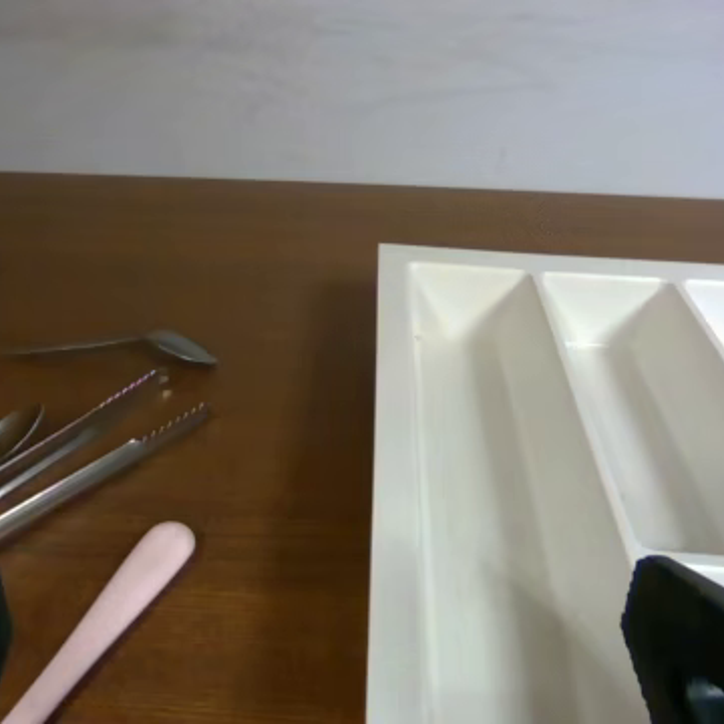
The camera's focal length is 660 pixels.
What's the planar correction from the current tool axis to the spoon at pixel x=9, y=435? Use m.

Left: 0.161m, down: 0.109m.

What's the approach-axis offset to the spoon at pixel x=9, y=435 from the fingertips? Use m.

0.213m.

